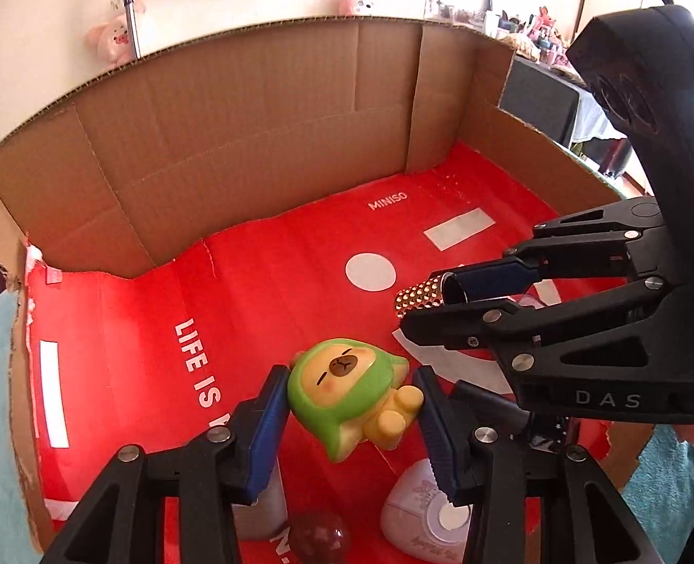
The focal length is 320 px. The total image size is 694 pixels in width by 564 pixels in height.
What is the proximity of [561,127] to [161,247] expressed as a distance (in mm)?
1097

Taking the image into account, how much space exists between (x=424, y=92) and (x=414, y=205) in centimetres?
9.2

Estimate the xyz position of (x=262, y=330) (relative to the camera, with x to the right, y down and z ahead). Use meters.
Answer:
(-0.046, 0.026, 0.165)

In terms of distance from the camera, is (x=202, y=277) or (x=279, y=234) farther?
(x=279, y=234)

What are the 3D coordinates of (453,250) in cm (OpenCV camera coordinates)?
(7.5, -2.3, 21.4)

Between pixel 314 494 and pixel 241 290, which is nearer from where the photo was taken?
pixel 314 494

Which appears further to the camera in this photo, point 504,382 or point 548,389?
point 504,382

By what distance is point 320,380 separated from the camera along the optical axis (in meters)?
0.10

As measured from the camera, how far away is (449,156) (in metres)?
0.27

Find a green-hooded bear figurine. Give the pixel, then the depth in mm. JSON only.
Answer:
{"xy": [353, 394], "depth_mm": 93}

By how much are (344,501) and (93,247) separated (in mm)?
200

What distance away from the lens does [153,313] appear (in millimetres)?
169

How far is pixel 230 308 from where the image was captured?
172 mm

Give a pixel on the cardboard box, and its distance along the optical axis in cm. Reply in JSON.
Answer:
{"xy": [251, 146], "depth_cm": 17.3}

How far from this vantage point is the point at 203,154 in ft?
0.52

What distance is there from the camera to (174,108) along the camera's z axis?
128mm

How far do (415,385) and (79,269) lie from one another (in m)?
0.21

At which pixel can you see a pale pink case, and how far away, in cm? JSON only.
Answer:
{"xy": [422, 517], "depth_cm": 9.3}

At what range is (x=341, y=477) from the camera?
12.2cm

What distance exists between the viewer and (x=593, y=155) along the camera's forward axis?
4.561ft
